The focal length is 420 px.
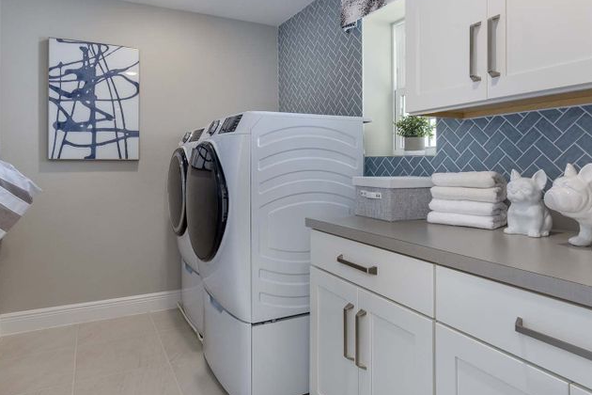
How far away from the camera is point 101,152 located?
2.96m

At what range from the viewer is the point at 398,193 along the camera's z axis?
1.67 metres

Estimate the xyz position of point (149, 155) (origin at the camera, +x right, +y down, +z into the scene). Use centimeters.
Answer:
(-110, -31, 314)

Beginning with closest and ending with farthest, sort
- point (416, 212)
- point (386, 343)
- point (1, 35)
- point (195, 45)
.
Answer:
point (386, 343), point (416, 212), point (1, 35), point (195, 45)

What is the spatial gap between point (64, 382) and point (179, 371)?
1.92 feet

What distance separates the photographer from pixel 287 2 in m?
3.03

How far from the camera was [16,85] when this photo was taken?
110 inches

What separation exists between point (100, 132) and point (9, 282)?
117 centimetres

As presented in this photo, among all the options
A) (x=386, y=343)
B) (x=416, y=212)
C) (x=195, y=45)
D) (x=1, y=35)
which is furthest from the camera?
(x=195, y=45)

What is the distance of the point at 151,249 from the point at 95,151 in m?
0.81

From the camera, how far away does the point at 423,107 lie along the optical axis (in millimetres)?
1628

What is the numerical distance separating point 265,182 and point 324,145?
0.36 meters

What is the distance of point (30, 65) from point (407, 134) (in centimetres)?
250

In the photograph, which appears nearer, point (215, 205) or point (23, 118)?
point (215, 205)

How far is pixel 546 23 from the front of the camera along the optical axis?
1.21 m

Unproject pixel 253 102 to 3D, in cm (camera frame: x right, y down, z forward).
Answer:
(-35, -79, 348)

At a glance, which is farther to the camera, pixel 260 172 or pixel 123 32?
pixel 123 32

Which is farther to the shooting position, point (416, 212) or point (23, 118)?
point (23, 118)

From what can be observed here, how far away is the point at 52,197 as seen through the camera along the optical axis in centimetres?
286

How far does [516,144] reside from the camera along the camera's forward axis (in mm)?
1573

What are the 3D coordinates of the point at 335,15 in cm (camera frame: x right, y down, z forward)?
(26, -116, 271)

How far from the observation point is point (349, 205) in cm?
206

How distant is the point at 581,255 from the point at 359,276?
0.64 m
